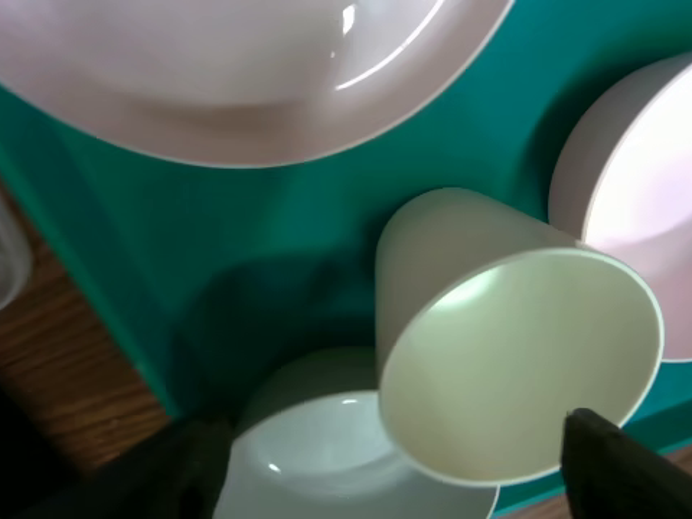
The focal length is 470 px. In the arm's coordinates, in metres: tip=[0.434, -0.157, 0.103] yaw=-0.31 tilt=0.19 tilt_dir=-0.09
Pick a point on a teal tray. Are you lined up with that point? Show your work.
Teal tray: at (218, 257)
Where the gripper would land: (379, 369)
Gap right in the picture ≈ -0.051 m
Gap up in the picture ≈ -0.003 m
Picture right, in the arm's axes = (cos(yaw), sin(yaw)) = (cos(-0.31), sin(-0.31)) = (0.952, -0.305)
Picture up, in the arm's axes = (-sin(yaw), cos(yaw)) = (0.305, 0.952)
Move = gap right × picture right + gap up × picture up = -0.051 × (0.952, -0.305) + (-0.003) × (0.305, 0.952) = (-0.049, 0.013) m
Goal = tip + move = (0.434, -0.157) + (-0.049, 0.013) = (0.385, -0.144) m
Distance to move = √((-0.049)² + 0.013²) = 0.051 m
Lined up (within 0.02 m)? 0.051 ≥ 0.02, so no
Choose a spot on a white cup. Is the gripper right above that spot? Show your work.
White cup: at (519, 317)
Where the gripper would land: (379, 369)
Gap right in the picture ≈ 0.060 m
Gap up in the picture ≈ -0.019 m (measured in the arm's xy plane; from this camera angle, the point appears above the landing spot)
Picture right, in the arm's axes = (cos(yaw), sin(yaw)) = (cos(-0.31), sin(-0.31)) = (0.952, -0.305)
Picture up, in the arm's axes = (-sin(yaw), cos(yaw)) = (0.305, 0.952)
Move = gap right × picture right + gap up × picture up = 0.060 × (0.952, -0.305) + (-0.019) × (0.305, 0.952) = (0.051, -0.036) m
Goal = tip + move = (0.434, -0.157) + (0.051, -0.036) = (0.485, -0.193) m
Distance to move = √(0.051² + (-0.036)²) = 0.062 m
Lined up (within 0.02 m)? 0.062 ≥ 0.02, so no
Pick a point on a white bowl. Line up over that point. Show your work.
White bowl: at (209, 81)
Where the gripper would land: (379, 369)
Gap right in the picture ≈ -0.044 m
Gap up in the picture ≈ 0.062 m
Picture right, in the arm's axes = (cos(yaw), sin(yaw)) = (cos(-0.31), sin(-0.31)) = (0.952, -0.305)
Picture up, in the arm's axes = (-sin(yaw), cos(yaw)) = (0.305, 0.952)
Move = gap right × picture right + gap up × picture up = -0.044 × (0.952, -0.305) + 0.062 × (0.305, 0.952) = (-0.023, 0.072) m
Goal = tip + move = (0.434, -0.157) + (-0.023, 0.072) = (0.411, -0.085) m
Distance to move = √((-0.023)² + 0.072²) = 0.076 m
Lined up before the move (within 0.02 m)? 0.076 ≥ 0.02, so no
